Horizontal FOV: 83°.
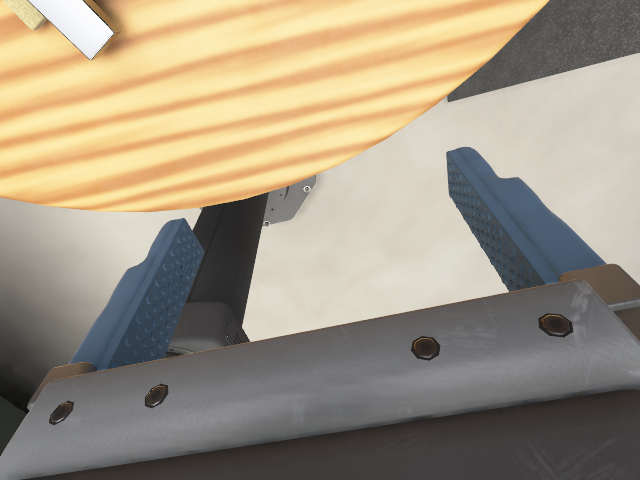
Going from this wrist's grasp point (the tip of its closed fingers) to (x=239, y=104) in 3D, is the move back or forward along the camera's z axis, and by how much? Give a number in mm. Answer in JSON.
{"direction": "forward", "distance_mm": 286}

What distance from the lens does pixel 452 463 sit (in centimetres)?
4.6

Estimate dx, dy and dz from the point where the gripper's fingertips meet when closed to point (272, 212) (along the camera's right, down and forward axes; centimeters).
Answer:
(-16.1, -8.0, 108.9)

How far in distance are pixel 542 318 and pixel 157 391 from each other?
7.0 centimetres

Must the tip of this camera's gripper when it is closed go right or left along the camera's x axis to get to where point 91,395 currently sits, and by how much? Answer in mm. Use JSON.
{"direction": "left", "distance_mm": 44}

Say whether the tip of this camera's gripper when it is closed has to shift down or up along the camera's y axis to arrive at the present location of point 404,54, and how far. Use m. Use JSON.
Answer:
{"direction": "up", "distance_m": 0.196}

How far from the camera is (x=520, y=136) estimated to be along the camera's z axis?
1241mm

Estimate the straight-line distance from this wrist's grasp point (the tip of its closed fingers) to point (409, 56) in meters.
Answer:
0.340

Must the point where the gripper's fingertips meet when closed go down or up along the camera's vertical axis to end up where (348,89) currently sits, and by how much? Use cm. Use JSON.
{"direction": "up", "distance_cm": 16.5}

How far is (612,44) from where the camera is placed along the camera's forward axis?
1070mm

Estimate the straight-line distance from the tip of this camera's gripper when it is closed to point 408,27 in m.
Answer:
0.339

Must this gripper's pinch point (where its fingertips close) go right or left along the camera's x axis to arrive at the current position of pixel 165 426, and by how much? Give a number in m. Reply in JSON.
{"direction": "left", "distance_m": 0.025}

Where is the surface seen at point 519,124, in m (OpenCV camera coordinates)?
(0.672, -0.389, 1.217)

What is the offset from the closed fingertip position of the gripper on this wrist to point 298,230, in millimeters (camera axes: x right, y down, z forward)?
(-85, -24, 1305)

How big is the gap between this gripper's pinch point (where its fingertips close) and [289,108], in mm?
327

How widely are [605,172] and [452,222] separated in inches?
22.09

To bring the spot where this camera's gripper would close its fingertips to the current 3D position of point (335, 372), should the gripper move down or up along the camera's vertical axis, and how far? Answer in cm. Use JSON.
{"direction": "down", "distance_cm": 3.7}

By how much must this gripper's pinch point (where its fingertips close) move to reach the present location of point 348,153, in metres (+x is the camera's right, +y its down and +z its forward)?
(0.040, -0.100, 0.326)

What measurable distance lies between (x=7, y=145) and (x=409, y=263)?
138.0 centimetres

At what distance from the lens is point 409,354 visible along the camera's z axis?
0.061 meters
